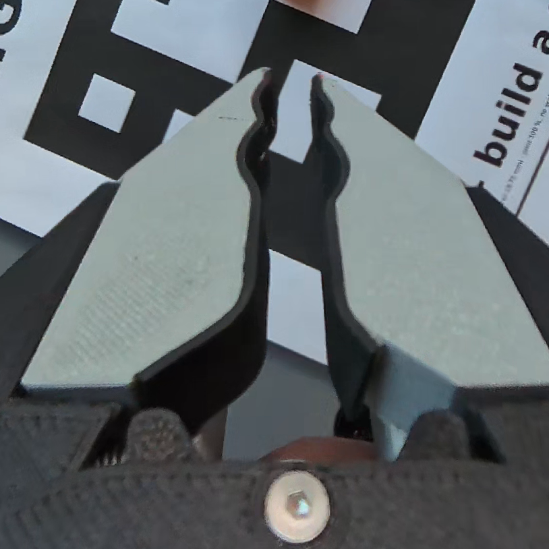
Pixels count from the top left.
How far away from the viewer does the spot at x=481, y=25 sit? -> roughly 19.0cm
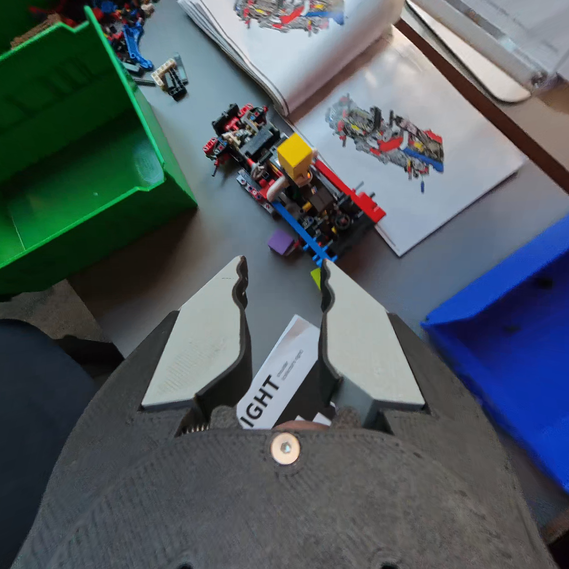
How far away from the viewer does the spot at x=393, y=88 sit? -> roughly 31.7cm
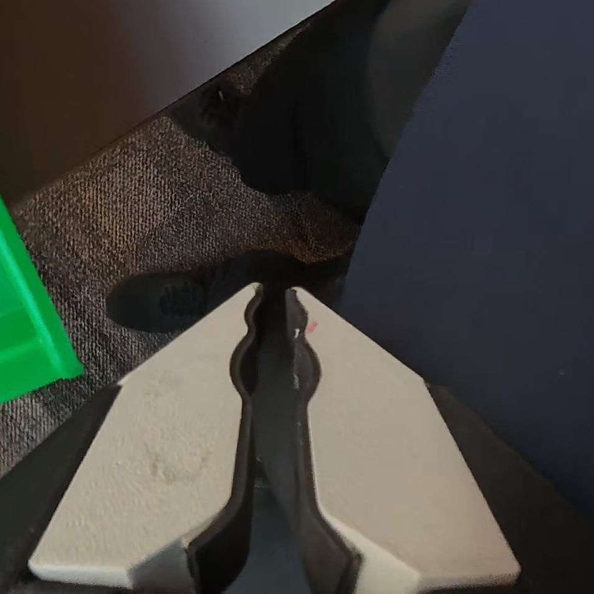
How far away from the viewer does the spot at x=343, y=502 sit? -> roughly 7.1cm
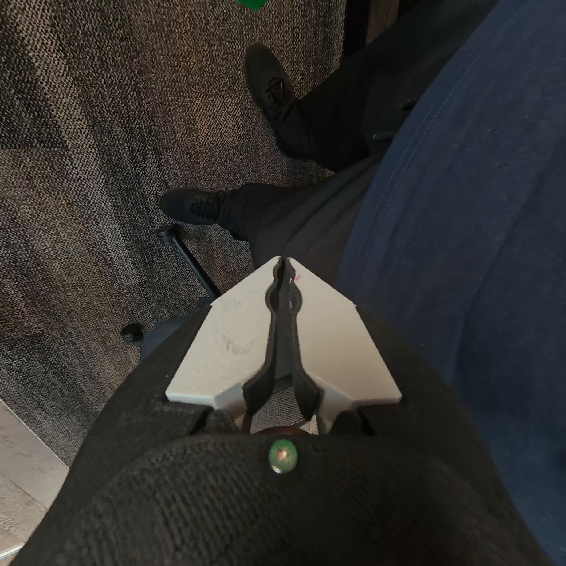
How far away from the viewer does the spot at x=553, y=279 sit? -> roughly 8.1cm
